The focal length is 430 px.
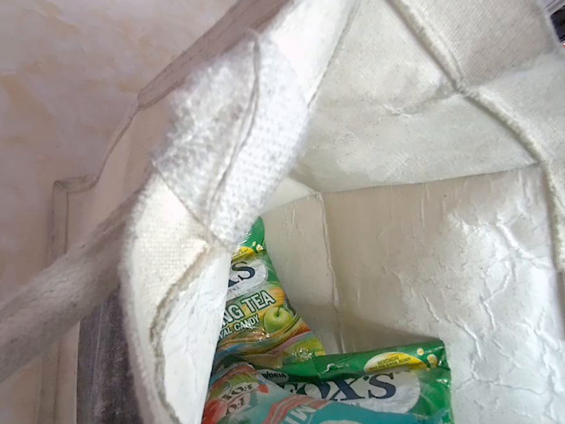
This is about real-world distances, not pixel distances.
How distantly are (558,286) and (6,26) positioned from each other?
1.434ft

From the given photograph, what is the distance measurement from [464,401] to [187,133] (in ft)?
0.850

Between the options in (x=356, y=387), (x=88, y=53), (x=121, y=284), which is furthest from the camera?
(x=88, y=53)

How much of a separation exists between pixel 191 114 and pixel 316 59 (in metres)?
0.037

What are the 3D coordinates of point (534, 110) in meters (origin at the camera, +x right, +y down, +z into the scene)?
(0.089, -0.034, 0.188)

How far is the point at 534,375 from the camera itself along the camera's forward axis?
26.0 centimetres

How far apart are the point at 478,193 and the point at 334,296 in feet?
0.382

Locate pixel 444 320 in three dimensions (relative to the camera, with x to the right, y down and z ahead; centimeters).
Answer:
(8.7, 5.8, 26.7)

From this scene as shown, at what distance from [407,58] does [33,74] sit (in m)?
0.328

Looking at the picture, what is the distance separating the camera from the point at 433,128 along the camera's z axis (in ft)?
0.664

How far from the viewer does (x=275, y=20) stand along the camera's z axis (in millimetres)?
91

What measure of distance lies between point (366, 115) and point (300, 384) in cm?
15.8

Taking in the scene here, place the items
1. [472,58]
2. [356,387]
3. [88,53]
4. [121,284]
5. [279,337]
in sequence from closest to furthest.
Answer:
[121,284]
[472,58]
[356,387]
[279,337]
[88,53]

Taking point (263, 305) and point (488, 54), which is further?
point (263, 305)

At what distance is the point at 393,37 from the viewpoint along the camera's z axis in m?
0.159

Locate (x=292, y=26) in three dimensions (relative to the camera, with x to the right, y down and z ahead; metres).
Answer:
(0.001, -0.035, 0.093)

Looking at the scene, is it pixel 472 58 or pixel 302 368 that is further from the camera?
pixel 302 368

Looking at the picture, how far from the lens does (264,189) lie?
0.303ft

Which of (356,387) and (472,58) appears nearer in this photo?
(472,58)

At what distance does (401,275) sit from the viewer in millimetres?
276

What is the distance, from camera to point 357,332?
1.010 ft

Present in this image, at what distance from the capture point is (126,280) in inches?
2.78

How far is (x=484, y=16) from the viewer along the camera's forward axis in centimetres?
15.6
